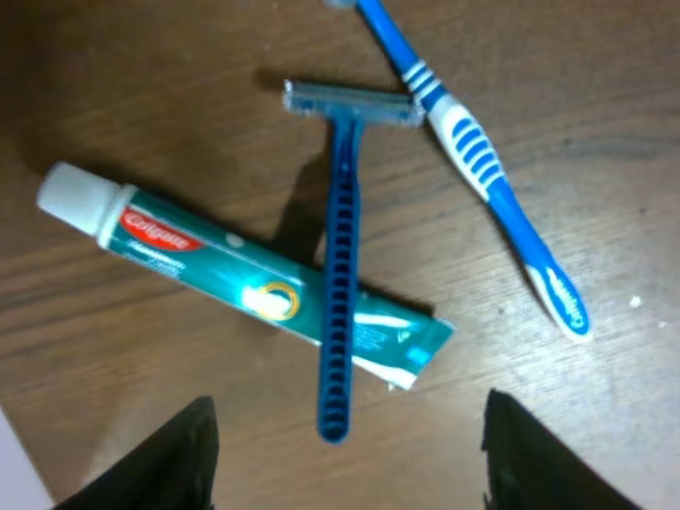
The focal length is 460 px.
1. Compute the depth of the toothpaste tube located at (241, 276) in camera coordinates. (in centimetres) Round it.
15
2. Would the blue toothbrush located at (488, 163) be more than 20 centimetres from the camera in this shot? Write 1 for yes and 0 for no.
0
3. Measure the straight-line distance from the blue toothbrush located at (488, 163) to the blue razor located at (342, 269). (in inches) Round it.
2
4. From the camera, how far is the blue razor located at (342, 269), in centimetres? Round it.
15
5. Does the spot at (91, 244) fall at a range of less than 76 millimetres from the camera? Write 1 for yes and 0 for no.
0
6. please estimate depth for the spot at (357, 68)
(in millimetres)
148
